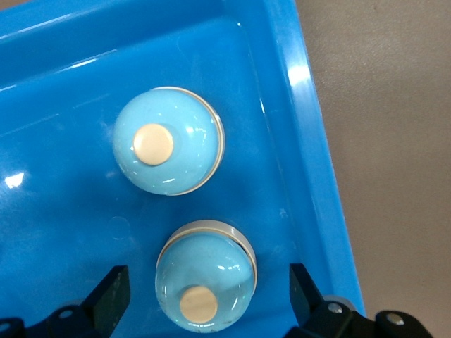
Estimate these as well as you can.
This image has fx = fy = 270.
(1) What's the horizontal offset of the blue tray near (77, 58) from the tool tip in this view?
1. 8.0 cm left
2. 8.0 cm right
Solution: 1.
(2) In the end effector frame, what up/down move lines me up with the blue tray?
1. 12.7 cm down
2. 12.7 cm up
Solution: 2.
(3) The blue tray — how far ahead of the fingertips along the approach axis?
Solution: 1.7 cm
